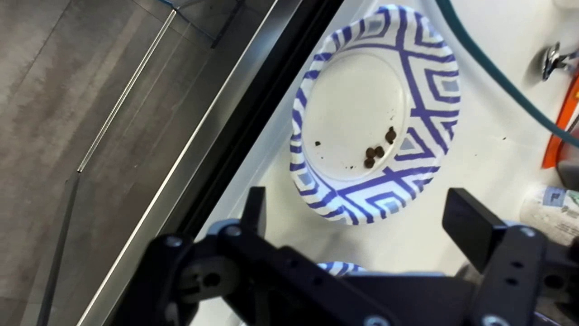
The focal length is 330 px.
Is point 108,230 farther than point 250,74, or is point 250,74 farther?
point 108,230

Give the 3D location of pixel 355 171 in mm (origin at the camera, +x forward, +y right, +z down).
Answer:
(269, 52, 6)

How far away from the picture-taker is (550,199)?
380 mm

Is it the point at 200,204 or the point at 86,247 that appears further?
the point at 86,247

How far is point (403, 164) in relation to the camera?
270 millimetres

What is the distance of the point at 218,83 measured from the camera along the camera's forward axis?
0.270m

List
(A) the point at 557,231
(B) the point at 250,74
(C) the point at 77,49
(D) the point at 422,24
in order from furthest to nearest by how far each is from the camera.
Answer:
(C) the point at 77,49, (A) the point at 557,231, (B) the point at 250,74, (D) the point at 422,24

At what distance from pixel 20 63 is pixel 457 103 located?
99.7 cm

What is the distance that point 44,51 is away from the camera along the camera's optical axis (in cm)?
83.0

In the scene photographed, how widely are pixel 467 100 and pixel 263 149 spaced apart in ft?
0.638

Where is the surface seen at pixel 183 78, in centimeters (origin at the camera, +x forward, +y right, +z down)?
(99.1, -32.3, -25.6)

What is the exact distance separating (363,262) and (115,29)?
0.907 metres

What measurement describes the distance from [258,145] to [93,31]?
0.843 meters

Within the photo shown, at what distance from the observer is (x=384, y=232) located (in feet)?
1.002

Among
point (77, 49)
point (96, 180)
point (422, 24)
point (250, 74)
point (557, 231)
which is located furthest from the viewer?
point (96, 180)

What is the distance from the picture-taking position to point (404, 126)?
0.905 feet

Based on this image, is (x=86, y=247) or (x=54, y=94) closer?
(x=54, y=94)

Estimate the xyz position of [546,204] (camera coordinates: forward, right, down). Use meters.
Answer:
(0.379, 0.290, 0.046)

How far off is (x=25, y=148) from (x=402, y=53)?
1013 mm

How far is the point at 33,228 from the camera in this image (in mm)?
948

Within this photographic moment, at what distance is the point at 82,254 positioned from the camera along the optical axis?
3.384ft

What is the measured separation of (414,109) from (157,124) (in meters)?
0.896

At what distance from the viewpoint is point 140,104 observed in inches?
38.01
